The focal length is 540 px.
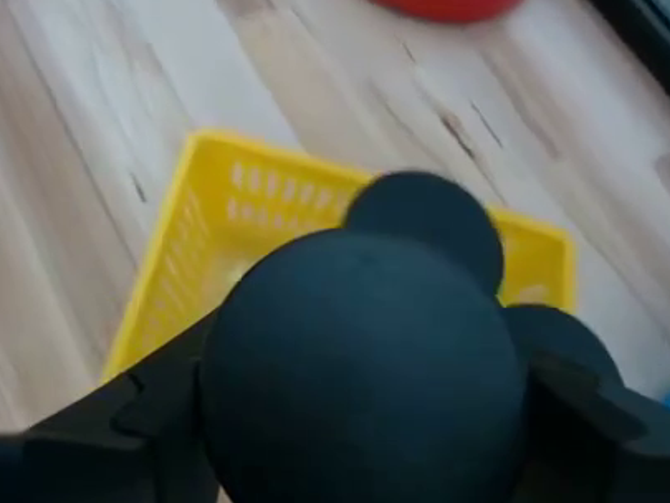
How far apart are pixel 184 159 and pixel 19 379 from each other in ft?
0.357

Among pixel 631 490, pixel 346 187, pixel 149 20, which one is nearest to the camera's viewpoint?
pixel 631 490

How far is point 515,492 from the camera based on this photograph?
0.080 meters

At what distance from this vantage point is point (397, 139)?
0.282 meters

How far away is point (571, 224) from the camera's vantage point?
289mm

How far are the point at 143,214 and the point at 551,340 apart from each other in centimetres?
17.4

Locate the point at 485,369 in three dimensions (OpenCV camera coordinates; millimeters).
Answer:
(20, 16, 76)

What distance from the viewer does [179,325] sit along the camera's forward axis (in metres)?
0.208

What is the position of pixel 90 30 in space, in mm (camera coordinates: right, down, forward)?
(-124, -112, 260)

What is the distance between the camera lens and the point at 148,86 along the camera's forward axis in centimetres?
25.7

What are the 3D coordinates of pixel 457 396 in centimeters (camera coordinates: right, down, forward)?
(1.6, 1.9, 7.3)

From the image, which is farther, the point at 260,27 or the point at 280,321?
the point at 260,27

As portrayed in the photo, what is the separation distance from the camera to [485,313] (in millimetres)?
79

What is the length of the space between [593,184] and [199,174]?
0.218 metres

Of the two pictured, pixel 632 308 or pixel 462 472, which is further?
pixel 632 308

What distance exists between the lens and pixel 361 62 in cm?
29.4

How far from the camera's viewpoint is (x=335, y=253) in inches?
3.05

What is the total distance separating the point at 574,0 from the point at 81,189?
0.321 m

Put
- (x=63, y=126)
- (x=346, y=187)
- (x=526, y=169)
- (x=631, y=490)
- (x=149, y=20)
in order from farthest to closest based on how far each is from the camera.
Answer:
(x=526, y=169)
(x=149, y=20)
(x=63, y=126)
(x=346, y=187)
(x=631, y=490)

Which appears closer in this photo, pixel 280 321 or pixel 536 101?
pixel 280 321

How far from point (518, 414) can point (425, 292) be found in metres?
0.021

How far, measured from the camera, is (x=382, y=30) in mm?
305

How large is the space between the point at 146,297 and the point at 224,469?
111 mm
